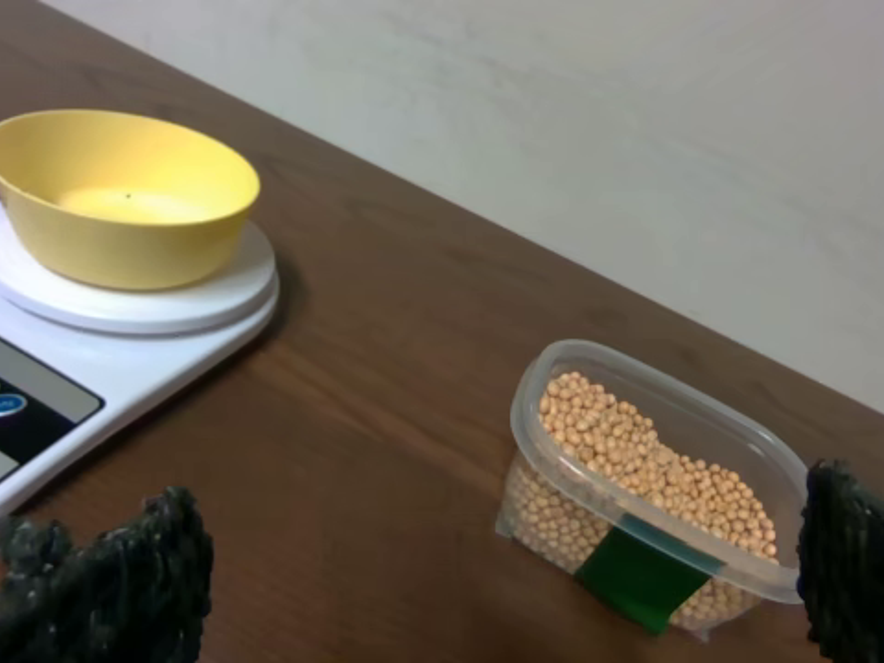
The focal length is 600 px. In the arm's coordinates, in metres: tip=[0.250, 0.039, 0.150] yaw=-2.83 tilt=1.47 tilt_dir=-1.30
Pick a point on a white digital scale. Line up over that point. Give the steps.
White digital scale: at (46, 356)
Going straight down, the gripper lands: below the image
Offset right in the image ≈ -0.162 m
Offset up in the image ≈ 0.154 m
Image right, in the arm's axes = (cos(yaw), sin(yaw)) = (cos(-2.83), sin(-2.83)) = (-0.952, -0.307)
Image up, in the arm's axes = (-sin(yaw), cos(yaw)) = (0.307, -0.952)
Move = offset right × image right + offset up × image up = -0.162 × (-0.952, -0.307) + 0.154 × (0.307, -0.952) = (0.202, -0.097) m
New position = tip + move = (0.250, 0.039) + (0.202, -0.097) = (0.452, -0.058) m
Distance to move = √(0.202² + (-0.097)²) = 0.224 m
Lined up before the move (within 0.02 m)? 0.224 ≥ 0.02, so no
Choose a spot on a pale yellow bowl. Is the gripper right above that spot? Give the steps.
Pale yellow bowl: at (129, 194)
Going straight down, the gripper lands: below the image
Offset right in the image ≈ -0.185 m
Offset up in the image ≈ 0.268 m
Image right, in the arm's axes = (cos(yaw), sin(yaw)) = (cos(-2.83), sin(-2.83)) = (-0.952, -0.307)
Image up, in the arm's axes = (-sin(yaw), cos(yaw)) = (0.307, -0.952)
Move = offset right × image right + offset up × image up = -0.185 × (-0.952, -0.307) + 0.268 × (0.307, -0.952) = (0.258, -0.198) m
New position = tip + move = (0.250, 0.039) + (0.258, -0.198) = (0.508, -0.159) m
Distance to move = √(0.258² + (-0.198)²) = 0.325 m
Lined up (within 0.02 m)? 0.325 ≥ 0.02, so no
